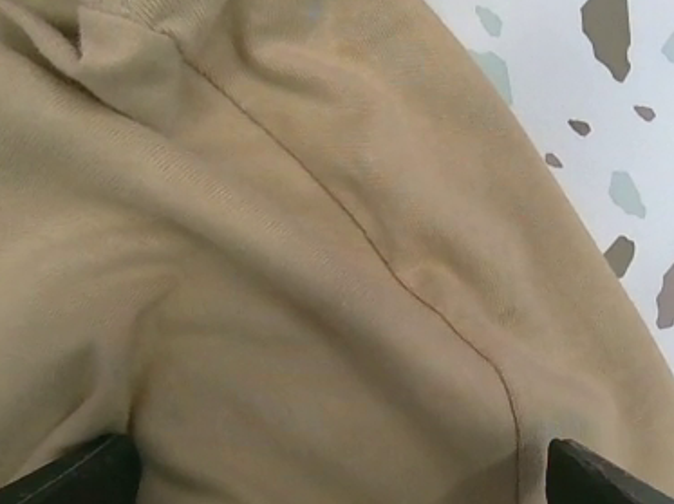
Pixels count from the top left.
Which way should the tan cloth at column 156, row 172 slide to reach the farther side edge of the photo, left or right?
Right

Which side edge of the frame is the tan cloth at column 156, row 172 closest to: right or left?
Left

